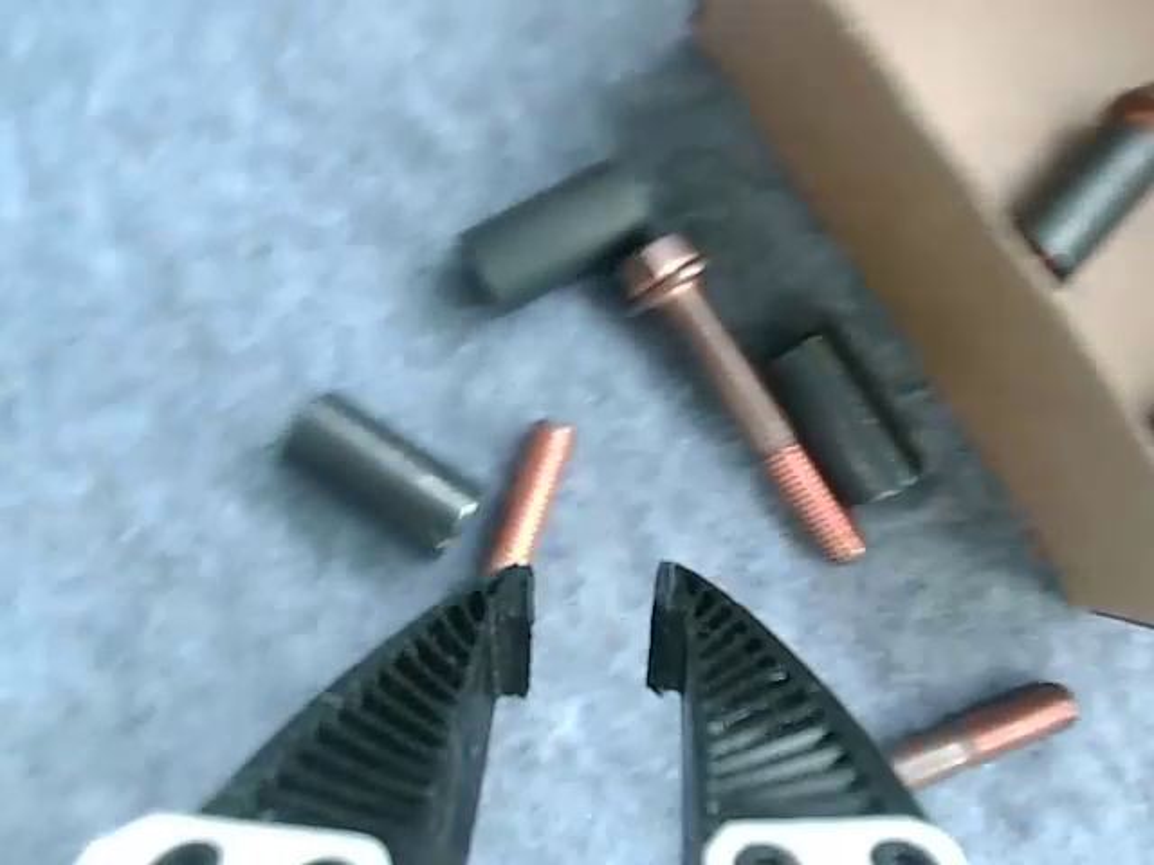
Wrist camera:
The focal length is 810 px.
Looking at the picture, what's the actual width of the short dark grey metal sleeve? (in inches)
0.6 in
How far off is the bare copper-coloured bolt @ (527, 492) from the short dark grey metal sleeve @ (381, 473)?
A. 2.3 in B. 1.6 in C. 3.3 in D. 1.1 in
D.
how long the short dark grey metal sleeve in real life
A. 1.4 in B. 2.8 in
A.
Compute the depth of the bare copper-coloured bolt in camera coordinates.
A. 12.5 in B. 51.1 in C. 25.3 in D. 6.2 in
D.
